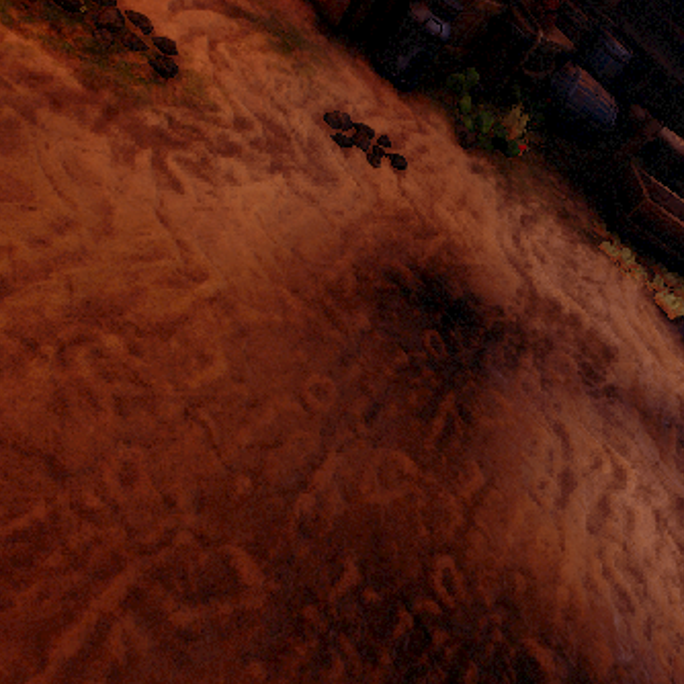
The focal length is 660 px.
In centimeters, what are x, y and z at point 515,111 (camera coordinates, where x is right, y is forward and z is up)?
(164, 620, 217)

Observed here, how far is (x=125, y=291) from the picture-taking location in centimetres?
276

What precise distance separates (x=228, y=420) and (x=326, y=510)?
0.54 metres

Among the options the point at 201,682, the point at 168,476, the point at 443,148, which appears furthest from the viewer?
the point at 443,148

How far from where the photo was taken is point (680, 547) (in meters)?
3.88

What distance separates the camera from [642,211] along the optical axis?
6.14m

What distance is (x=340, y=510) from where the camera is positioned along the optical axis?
2673mm

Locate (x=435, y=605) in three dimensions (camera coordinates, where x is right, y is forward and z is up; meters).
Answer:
(0.38, 2.63, -1.07)

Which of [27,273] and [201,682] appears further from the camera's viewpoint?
[27,273]

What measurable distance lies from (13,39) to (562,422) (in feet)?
11.9

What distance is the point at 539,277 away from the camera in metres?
4.97

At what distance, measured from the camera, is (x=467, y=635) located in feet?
8.69

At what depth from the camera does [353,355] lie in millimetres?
3305

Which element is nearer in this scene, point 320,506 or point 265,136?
point 320,506

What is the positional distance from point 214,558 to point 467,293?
2603 mm

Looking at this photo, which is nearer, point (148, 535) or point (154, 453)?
point (148, 535)

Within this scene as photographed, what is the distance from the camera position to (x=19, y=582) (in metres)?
1.91

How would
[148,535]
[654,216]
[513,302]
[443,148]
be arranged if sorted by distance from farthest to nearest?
[654,216] → [443,148] → [513,302] → [148,535]

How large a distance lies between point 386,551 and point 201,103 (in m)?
2.75

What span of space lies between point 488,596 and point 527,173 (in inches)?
176

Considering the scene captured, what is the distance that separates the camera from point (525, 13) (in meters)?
6.12

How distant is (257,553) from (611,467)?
2.48 metres

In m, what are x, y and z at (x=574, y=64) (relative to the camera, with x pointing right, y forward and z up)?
(2.53, 7.11, 3.00)
